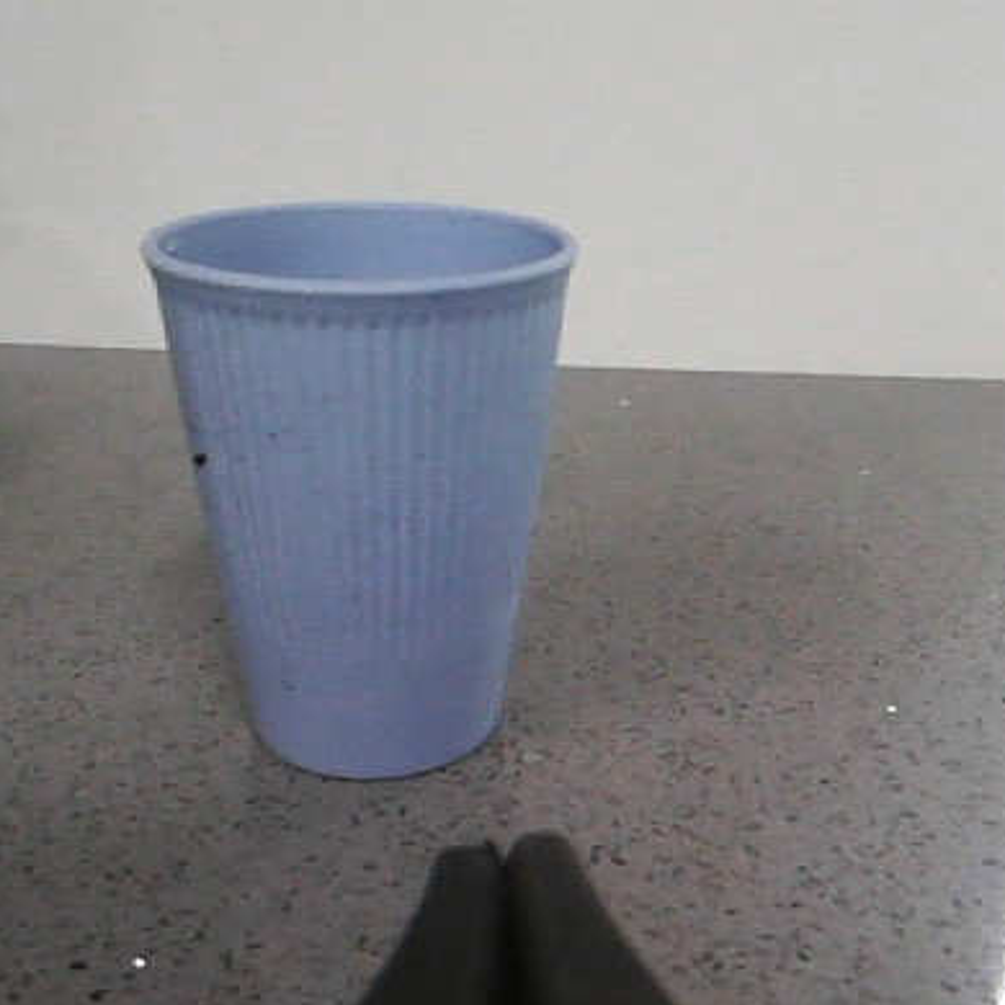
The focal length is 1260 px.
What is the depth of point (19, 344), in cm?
57.1
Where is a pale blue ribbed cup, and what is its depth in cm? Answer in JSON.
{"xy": [362, 346], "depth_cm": 22.0}
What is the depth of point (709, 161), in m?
0.53
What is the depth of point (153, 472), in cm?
43.7
